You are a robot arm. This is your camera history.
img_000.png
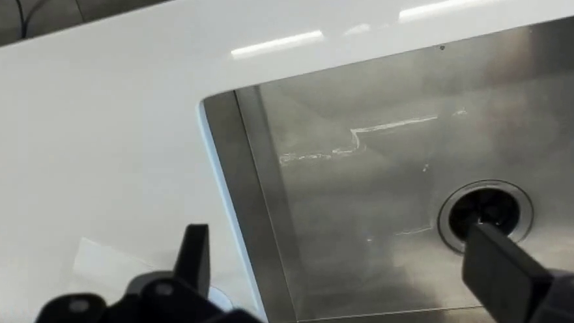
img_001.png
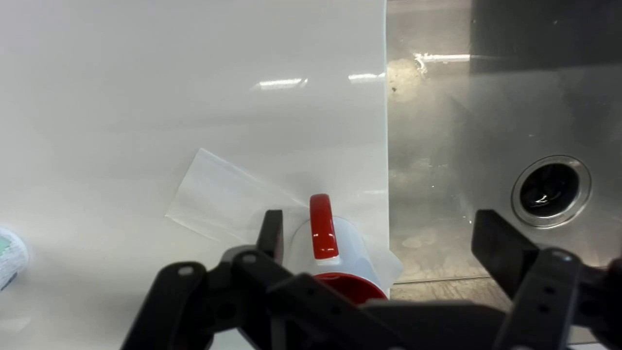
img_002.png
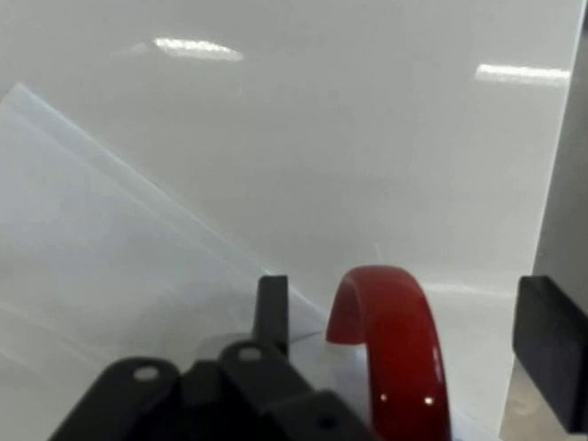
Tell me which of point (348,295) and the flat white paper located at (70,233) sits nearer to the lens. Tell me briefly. point (348,295)
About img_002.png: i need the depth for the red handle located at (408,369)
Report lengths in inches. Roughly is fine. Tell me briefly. 6 inches from the camera.
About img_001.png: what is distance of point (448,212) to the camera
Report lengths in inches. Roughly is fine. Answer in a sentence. The camera is 21 inches from point (448,212).
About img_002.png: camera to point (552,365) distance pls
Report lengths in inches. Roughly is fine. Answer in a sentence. It's about 6 inches away.
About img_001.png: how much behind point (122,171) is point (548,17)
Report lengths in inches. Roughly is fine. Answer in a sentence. That's about 5 inches.
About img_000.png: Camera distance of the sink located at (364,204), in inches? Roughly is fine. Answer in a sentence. It's 26 inches away.
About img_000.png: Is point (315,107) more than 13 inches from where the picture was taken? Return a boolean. true
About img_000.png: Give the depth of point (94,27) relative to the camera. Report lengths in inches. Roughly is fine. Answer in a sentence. It's roughly 16 inches from the lens.
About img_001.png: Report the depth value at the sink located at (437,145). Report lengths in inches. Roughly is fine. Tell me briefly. About 20 inches from the camera.
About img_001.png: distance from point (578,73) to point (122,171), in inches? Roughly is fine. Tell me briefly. approx 22 inches
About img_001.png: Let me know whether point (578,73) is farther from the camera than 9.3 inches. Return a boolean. true
